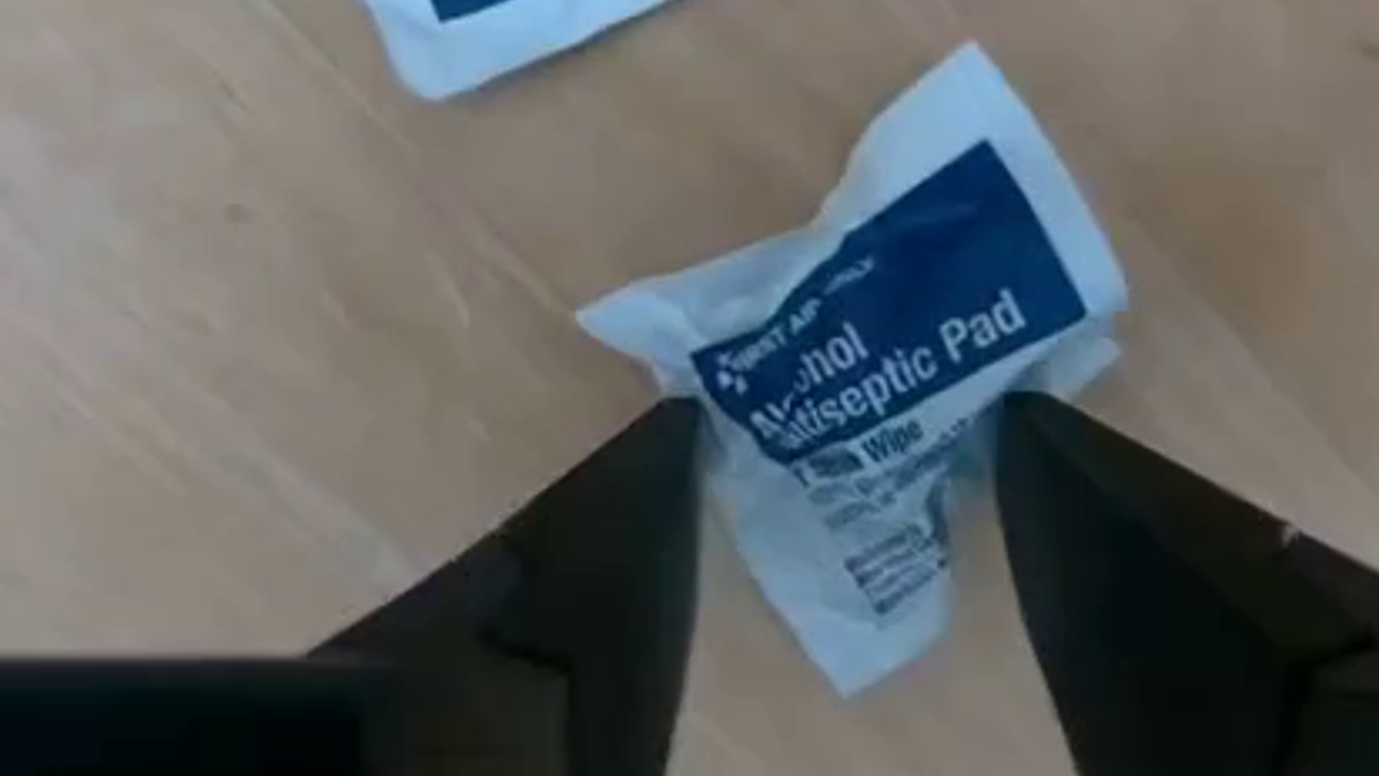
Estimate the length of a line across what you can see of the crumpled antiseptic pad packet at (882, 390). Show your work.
Real span ≈ 4.2 cm
Opposite edges: (720, 503), (1106, 237)
Span in pixels = sqrt((1106 - 720)^2 + (503 - 237)^2) = 469 px
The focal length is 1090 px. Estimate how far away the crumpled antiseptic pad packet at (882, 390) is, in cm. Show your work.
Distance = focal length * real span / span in pixels = 1090 * 4.2 / 469 = 9.8 cm
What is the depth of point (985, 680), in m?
0.110
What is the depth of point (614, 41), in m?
0.098
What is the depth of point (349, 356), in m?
0.105
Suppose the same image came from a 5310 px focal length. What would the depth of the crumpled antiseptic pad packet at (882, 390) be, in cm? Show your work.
Distance = focal length * real span / span in pixels = 5310 * 4.2 / 469 = 47.6 cm
